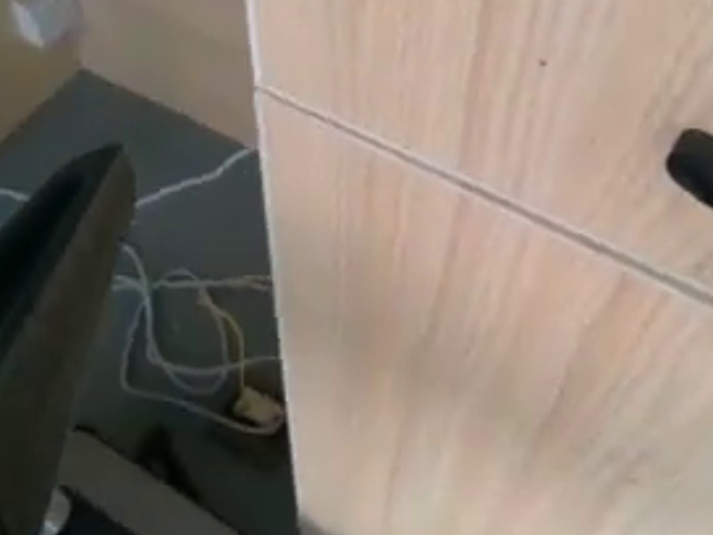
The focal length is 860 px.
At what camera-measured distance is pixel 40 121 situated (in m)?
1.300

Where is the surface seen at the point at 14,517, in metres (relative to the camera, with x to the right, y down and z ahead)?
(-0.033, 0.024, 0.087)

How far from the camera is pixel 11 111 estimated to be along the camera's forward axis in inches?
51.69

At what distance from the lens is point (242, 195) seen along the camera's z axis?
123.1 centimetres

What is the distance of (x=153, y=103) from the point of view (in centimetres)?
128.9

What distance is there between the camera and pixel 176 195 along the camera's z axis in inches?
48.84

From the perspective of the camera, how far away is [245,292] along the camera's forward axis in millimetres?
1165

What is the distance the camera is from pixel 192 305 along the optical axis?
45.70 inches

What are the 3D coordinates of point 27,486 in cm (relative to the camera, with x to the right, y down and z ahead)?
(-3.3, 2.2, 9.0)

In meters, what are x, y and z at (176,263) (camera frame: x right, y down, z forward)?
(-0.245, -0.008, 1.213)

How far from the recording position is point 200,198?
1.236 meters

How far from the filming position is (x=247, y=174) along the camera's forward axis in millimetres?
1238
